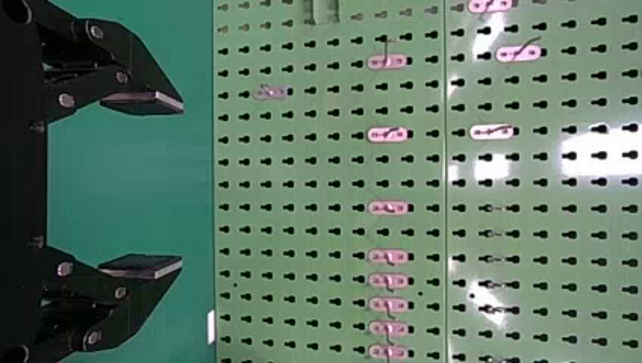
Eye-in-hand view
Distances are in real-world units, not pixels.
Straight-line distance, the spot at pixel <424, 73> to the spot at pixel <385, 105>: 3.6in.
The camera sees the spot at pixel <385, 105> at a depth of 24.1in.
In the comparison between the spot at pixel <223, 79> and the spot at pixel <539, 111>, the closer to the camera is the spot at pixel <539, 111>.
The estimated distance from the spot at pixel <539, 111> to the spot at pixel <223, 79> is 23.6in.
